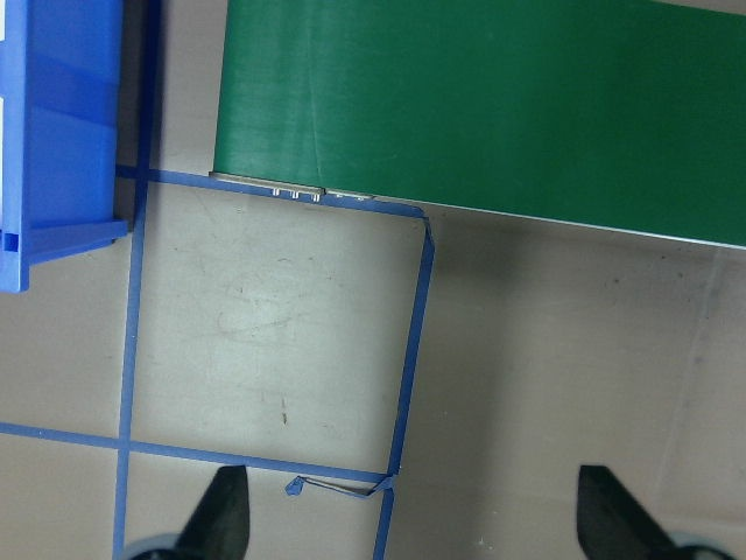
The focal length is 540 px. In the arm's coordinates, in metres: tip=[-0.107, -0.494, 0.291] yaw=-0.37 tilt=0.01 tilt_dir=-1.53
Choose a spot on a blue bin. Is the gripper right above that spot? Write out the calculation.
Blue bin: pixel (61, 46)
Going straight down, the gripper lands at: (391, 306)
Offset right in the image ≈ -0.206 m
Offset up in the image ≈ 0.188 m
Image right, in the arm's axes = (cos(yaw), sin(yaw)) = (cos(-0.37), sin(-0.37)) = (0.932, -0.362)
Image up, in the arm's axes = (-sin(yaw), cos(yaw)) = (0.362, 0.932)
Move = offset right × image right + offset up × image up = -0.206 × (0.932, -0.362) + 0.188 × (0.362, 0.932) = (-0.124, 0.250) m
New position = tip + move = (-0.107, -0.494) + (-0.124, 0.250) = (-0.231, -0.244) m
Distance to move = √((-0.124)² + 0.250²) = 0.279 m
Lined up (within 0.02 m)? 0.279 ≥ 0.02, so no
